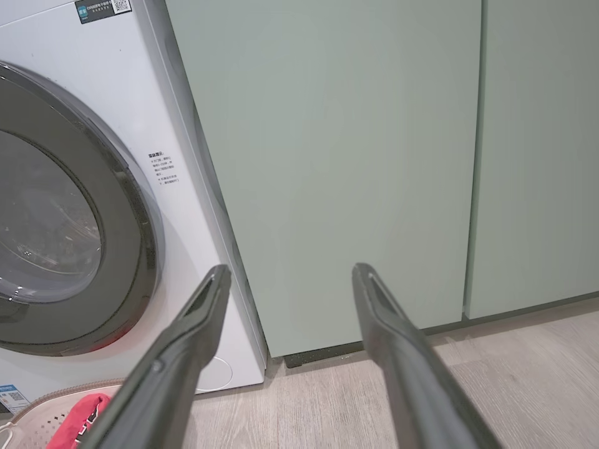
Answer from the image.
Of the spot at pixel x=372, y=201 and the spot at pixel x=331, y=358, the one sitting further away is the spot at pixel x=331, y=358.
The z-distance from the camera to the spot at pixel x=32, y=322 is 512 millimeters.
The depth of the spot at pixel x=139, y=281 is 481 millimeters.
